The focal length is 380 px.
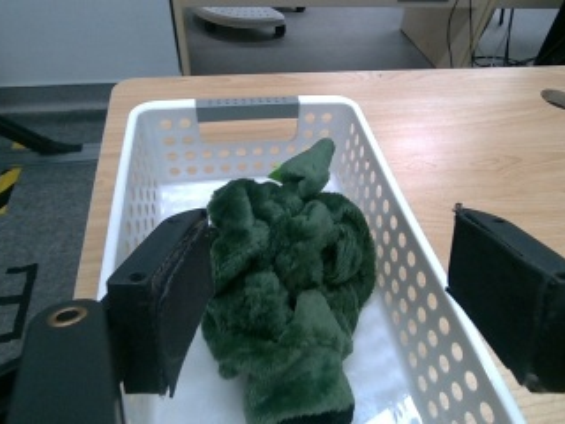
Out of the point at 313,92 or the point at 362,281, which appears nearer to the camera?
the point at 362,281

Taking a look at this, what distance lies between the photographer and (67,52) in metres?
1.281

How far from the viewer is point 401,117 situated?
0.428m

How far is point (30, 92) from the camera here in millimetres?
1343

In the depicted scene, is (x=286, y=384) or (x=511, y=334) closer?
(x=511, y=334)

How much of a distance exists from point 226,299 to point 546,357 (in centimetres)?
14.1

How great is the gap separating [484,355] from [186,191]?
24.7cm

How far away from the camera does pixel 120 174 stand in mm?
230

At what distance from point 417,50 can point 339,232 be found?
6.182 feet

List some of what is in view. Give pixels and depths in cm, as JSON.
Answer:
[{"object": "grey handle", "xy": [248, 106], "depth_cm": 29.5}]

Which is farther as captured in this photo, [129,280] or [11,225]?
[11,225]

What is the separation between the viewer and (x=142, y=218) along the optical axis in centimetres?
25.6

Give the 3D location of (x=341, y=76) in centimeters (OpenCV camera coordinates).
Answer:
(7.4, -16.9, 47.8)

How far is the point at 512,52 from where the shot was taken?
66.20 inches

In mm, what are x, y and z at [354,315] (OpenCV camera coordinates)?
(46, 66, 245)

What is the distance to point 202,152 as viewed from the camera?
1.031ft

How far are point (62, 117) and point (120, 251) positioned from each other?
1.382 metres

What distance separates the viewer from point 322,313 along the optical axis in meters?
0.201
